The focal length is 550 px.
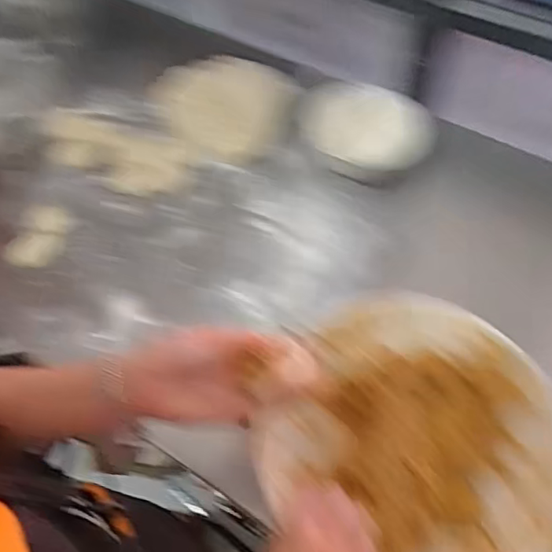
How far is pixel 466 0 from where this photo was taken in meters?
0.67

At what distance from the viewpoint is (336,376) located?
565 millimetres

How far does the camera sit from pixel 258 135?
77.2 cm

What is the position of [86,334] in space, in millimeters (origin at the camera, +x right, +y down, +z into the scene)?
(-225, 69, 653)

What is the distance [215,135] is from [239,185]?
0.298 ft

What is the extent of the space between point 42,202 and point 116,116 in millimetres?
179

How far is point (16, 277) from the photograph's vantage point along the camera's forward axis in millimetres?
700

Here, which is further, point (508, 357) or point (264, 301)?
point (264, 301)

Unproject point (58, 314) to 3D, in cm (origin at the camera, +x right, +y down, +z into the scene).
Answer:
(-26.3, 4.6, 66.6)

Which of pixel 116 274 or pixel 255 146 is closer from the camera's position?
pixel 116 274

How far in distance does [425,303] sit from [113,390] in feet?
1.02

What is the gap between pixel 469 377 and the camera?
1.729ft

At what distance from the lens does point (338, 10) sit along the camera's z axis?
0.78 meters

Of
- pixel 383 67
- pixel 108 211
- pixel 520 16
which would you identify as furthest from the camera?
pixel 383 67

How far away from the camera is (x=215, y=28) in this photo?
0.98 meters

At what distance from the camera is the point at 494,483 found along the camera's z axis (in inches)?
19.75

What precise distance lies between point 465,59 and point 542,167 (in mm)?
183

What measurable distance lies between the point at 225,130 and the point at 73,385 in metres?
0.50

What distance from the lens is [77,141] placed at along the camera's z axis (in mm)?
802

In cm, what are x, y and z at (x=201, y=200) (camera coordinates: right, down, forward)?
(-10.3, -10.6, 75.9)

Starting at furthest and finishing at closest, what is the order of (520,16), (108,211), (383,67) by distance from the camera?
(383,67), (108,211), (520,16)

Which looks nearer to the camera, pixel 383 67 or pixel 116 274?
pixel 116 274

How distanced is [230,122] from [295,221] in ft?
0.63
